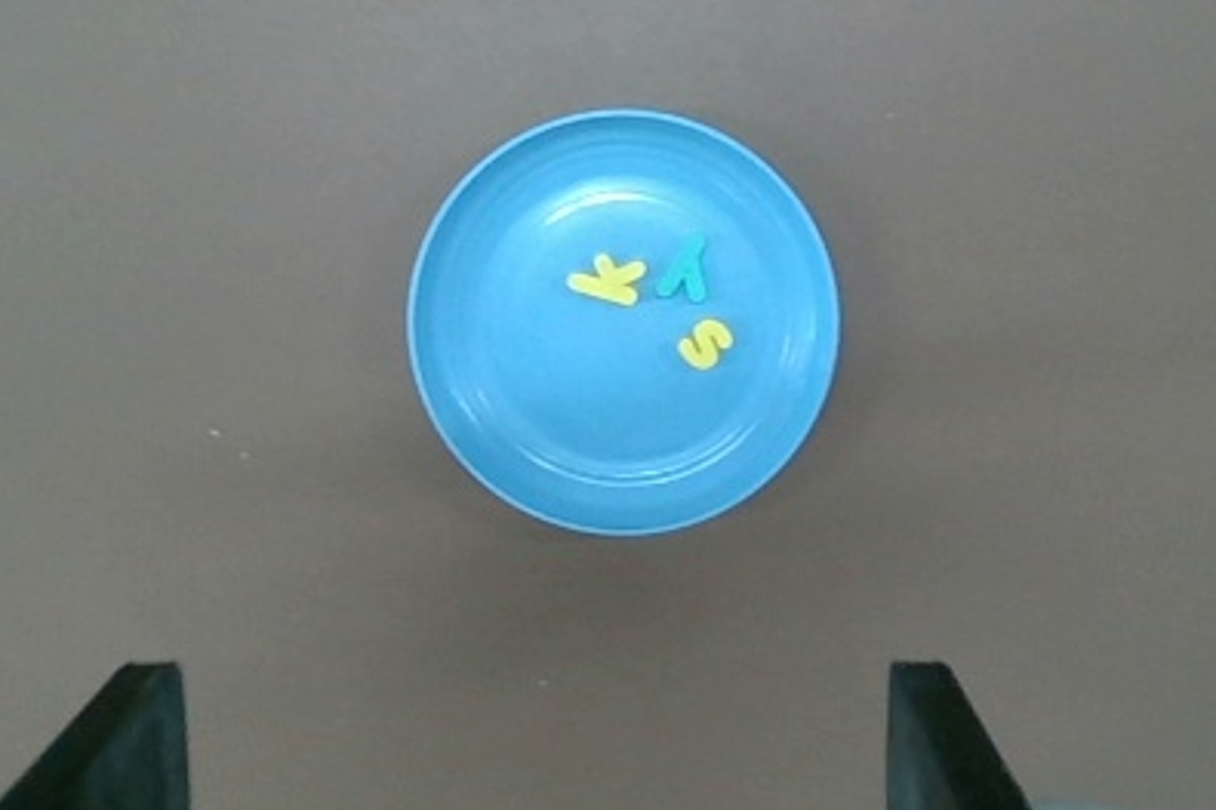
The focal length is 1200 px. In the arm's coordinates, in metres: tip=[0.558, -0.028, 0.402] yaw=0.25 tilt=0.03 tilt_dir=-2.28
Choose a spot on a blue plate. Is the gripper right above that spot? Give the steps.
Blue plate: pixel (623, 300)
Where the gripper would land: (618, 279)
Offset right in the picture ≈ 0.002 m
Offset up in the picture ≈ -0.010 m
Picture right, in the arm's axes = (cos(yaw), sin(yaw)) = (cos(0.25), sin(0.25)) = (0.969, 0.247)
Picture up, in the arm's axes = (-sin(yaw), cos(yaw)) = (-0.247, 0.969)
Move = offset right × picture right + offset up × picture up = 0.002 × (0.969, 0.247) + (-0.010) × (-0.247, 0.969) = (0.004, -0.009) m
Goal = tip + move = (0.558, -0.028) + (0.004, -0.009) = (0.562, -0.037) m
Distance to move = √(0.004² + (-0.009)²) = 0.010 m
Lined up (within 0.02 m)? 0.010 < 0.02, so yes
